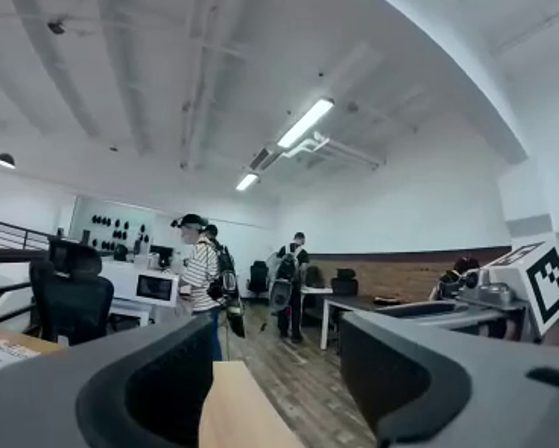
quick check: the spot at (461, 56) or the spot at (383, 169) closer to cam? The spot at (461, 56)
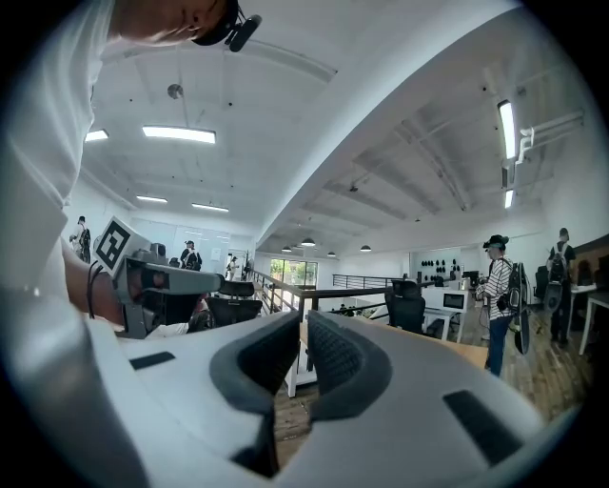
quick check: the spot at (363, 207) or the spot at (330, 130) closer to cam? The spot at (330, 130)
